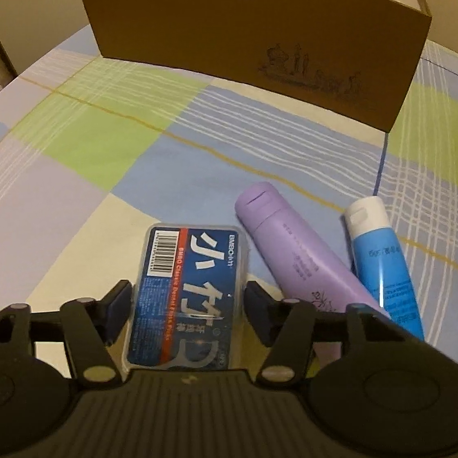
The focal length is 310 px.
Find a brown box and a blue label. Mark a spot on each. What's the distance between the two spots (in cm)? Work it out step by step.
Brown box: pixel (330, 30), depth ≈ 17.9 cm
Blue label: pixel (182, 319), depth ≈ 13.7 cm
Offset in the image plane ≈ 21.5 cm
Depth offset = 17.9 − 13.7 = 4.2 cm
Distance = √(offset in the image plane² + depth offset²) = √(21.5² + 4.2²) = 21.9 cm
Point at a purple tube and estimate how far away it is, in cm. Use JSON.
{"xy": [305, 268], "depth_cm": 15.1}
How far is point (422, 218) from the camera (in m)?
0.173
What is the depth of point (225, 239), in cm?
15.8
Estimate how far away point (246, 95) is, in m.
0.262
